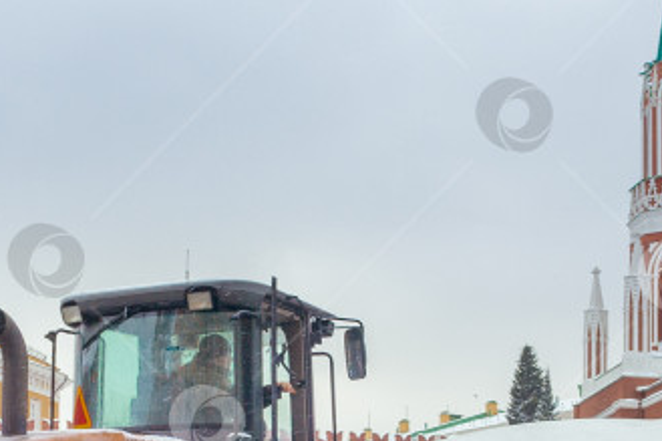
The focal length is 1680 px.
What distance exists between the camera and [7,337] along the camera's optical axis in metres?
8.69

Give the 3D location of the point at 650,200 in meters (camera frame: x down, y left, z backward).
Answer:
(-0.75, -12.11, -63.70)

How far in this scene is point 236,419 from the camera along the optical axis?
9766 millimetres

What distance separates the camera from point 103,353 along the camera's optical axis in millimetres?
10232

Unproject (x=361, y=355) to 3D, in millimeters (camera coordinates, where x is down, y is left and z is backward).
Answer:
(801, -179, -9936)

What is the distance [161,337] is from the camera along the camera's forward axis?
1009 centimetres

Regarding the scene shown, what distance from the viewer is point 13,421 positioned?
8.83 m

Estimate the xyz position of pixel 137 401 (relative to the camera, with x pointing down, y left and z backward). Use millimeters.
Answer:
(1088, 1161, -10040)

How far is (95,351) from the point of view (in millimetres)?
10271

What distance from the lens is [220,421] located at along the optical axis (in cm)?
977

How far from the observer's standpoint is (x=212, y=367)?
391 inches

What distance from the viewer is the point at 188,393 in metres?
9.94
